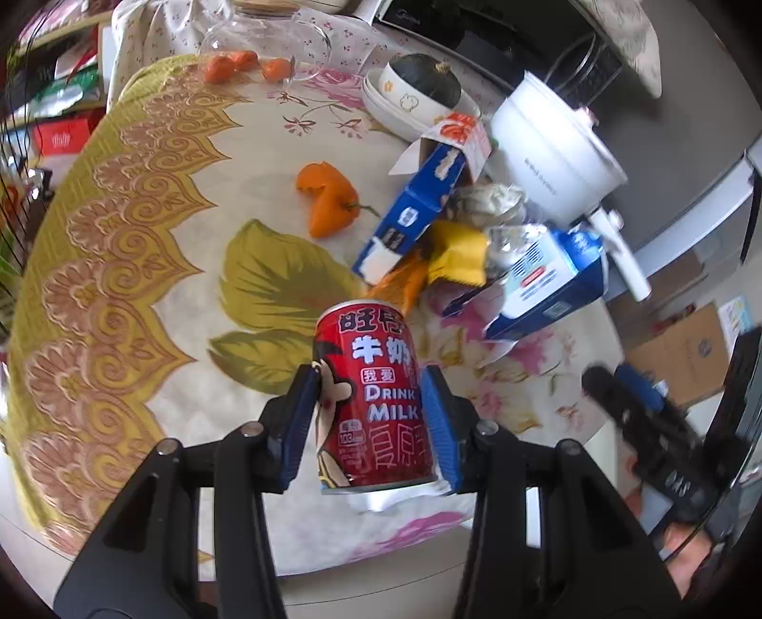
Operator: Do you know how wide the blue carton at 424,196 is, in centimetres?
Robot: 2 cm
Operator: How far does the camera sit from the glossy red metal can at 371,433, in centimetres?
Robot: 10 cm
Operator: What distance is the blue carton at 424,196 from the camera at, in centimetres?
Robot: 15 cm
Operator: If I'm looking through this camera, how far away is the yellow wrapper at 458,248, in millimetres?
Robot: 194 mm
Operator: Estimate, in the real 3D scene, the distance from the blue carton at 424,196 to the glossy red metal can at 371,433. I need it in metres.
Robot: 0.12 m
